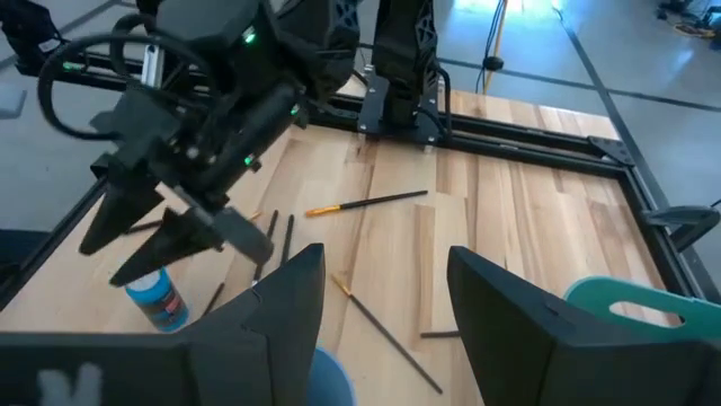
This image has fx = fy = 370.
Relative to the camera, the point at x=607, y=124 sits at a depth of 671 millimetres.
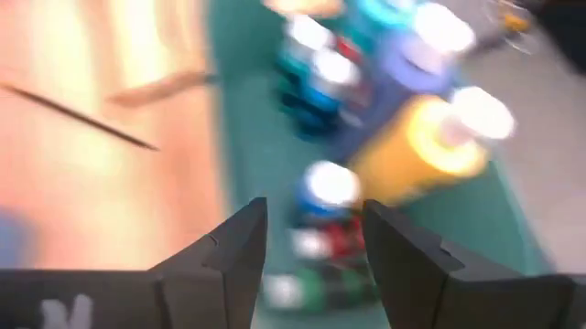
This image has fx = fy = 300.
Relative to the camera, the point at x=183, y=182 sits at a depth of 275 millimetres.
